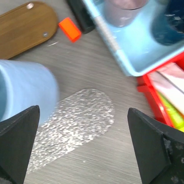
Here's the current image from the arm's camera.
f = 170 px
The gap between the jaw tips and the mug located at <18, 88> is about eight centimetres.
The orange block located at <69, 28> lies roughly twenty-nine centimetres from the fingertips.
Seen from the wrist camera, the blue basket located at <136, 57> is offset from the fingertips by thirteen centimetres to the right.
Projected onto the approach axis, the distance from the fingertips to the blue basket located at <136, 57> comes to twenty-four centimetres.
